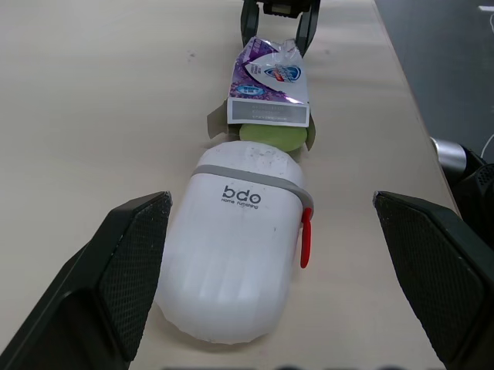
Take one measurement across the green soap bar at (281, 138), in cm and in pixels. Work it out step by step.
Physical size ~ 4.6 cm
Endpoints: (239, 136), (306, 140)
Size in pixels = sqrt((306 - 239)**2 + (140 - 136)**2) = 67 px
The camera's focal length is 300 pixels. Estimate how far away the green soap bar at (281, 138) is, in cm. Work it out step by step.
Depth = focal length * physical size / size in pixels = 300 * 4.6 / 67 = 20.6 cm
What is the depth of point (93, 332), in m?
0.060
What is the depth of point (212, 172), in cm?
16.2
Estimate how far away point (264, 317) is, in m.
0.129
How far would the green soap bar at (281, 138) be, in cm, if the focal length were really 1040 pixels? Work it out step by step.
Depth = focal length * physical size / size in pixels = 1040 * 4.6 / 67 = 71.4 cm
